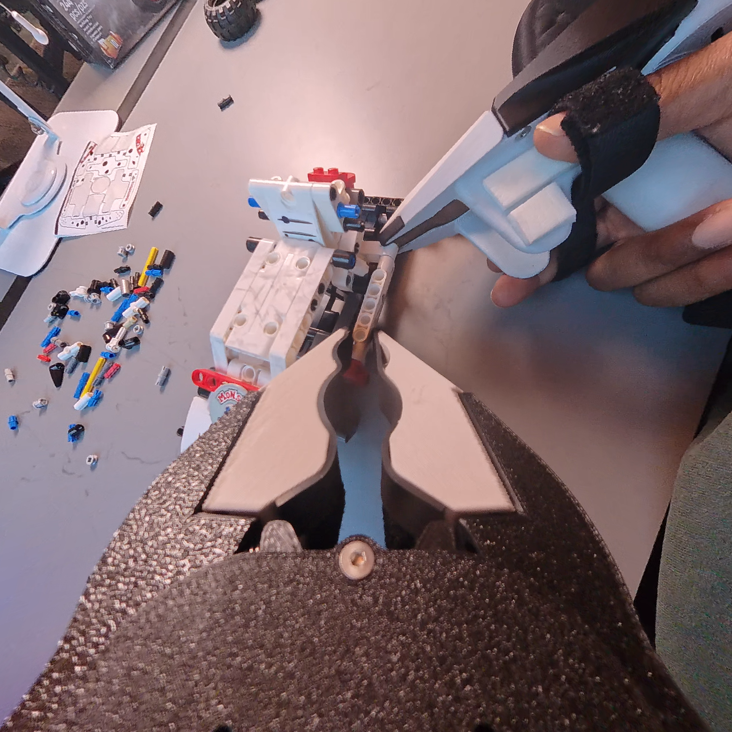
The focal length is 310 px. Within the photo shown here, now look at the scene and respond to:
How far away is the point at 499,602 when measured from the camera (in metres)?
0.047

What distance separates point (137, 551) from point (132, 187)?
1.349 ft

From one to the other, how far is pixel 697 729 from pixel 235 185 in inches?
14.23

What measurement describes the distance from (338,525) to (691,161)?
0.762ft

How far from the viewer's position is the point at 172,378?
9.87 inches

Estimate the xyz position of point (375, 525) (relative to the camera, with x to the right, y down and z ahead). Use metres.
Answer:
(0.006, 0.092, 0.178)

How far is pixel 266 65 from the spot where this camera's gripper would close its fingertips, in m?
0.344

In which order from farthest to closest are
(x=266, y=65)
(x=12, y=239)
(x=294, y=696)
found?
(x=12, y=239)
(x=266, y=65)
(x=294, y=696)

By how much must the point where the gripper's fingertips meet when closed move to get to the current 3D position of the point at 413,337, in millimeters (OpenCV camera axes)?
(30, -4, 45)

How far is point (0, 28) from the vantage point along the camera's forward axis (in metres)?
1.169

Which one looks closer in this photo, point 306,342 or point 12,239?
point 306,342

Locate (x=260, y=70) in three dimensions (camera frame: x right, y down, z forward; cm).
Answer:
(-10.6, -29.9, 31.1)

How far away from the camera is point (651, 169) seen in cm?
12.2

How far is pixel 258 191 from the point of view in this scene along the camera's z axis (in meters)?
0.130

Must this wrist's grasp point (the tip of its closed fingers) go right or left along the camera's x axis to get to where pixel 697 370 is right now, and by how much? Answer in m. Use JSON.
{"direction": "right", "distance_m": 0.162}

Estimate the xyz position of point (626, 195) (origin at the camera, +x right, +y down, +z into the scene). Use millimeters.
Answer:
(110, -72, 130)

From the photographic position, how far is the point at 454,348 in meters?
0.188

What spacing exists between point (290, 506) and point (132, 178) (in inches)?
16.81

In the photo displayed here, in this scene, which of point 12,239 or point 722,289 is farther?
point 12,239

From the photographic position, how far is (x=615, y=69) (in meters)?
0.108

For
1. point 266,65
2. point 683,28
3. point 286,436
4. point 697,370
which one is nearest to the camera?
point 286,436

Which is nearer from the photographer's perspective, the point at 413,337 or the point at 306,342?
the point at 306,342

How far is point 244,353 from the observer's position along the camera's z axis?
0.131m

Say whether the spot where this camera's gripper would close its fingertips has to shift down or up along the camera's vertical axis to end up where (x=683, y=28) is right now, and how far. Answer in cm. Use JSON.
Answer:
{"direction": "up", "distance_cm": 9.8}

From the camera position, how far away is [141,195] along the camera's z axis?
12.73 inches

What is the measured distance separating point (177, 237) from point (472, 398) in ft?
1.037

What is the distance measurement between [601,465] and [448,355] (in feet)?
0.308
